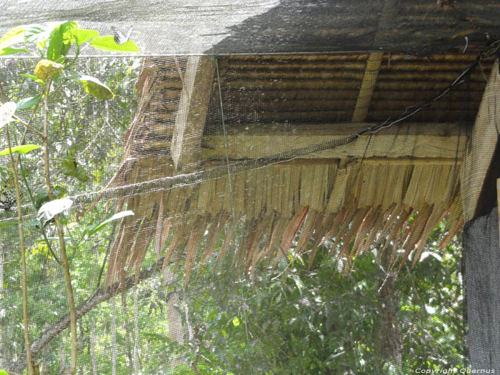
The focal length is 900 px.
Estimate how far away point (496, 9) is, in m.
2.725
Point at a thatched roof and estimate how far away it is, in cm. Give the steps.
Location: (306, 181)
Opposite edges: (114, 178), (468, 130)
Apparent size = sqrt((468 - 114)**2 + (178 - 130)**2) = 357 px
Physical size ~ 136.2 cm
Depth = focal length * physical size / apparent size = 900 * 136.2 / 357 = 343.4 cm
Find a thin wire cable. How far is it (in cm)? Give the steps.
Location: (230, 193)
Opposite edges: (215, 58), (247, 360)
Apparent size = sqrt((247 - 215)**2 + (360 - 58)**2) = 304 px
Physical size ~ 111.5 cm
Depth = focal length * physical size / apparent size = 900 * 111.5 / 304 = 330.1 cm
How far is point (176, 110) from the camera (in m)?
3.284
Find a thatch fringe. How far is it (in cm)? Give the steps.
Location: (272, 201)
Opposite edges: (112, 181), (461, 218)
Apparent size = sqrt((461 - 112)**2 + (218 - 181)**2) = 351 px
Physical size ~ 134.8 cm
Depth = focal length * physical size / apparent size = 900 * 134.8 / 351 = 345.6 cm
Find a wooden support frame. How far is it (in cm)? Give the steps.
Location: (357, 148)
Opposite edges: (203, 142), (464, 140)
Apparent size = sqrt((464 - 203)**2 + (142 - 140)**2) = 261 px
Physical size ~ 98.8 cm
Depth = focal length * physical size / apparent size = 900 * 98.8 / 261 = 340.7 cm
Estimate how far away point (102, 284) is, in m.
3.194
